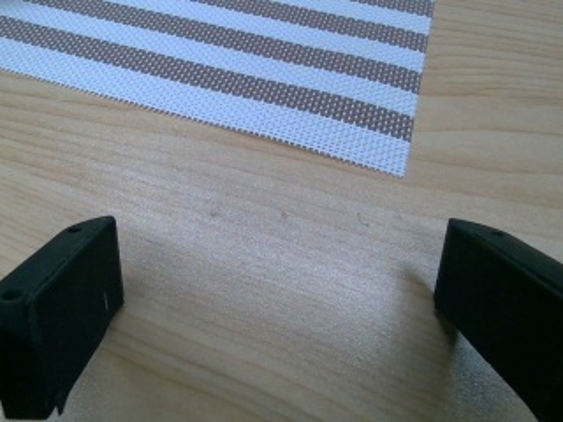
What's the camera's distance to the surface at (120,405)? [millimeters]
85
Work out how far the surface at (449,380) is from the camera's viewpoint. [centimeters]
9.6
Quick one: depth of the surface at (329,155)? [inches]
4.9
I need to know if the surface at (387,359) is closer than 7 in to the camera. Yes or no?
yes
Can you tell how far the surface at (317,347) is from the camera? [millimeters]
96
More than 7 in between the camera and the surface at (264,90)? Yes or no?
no
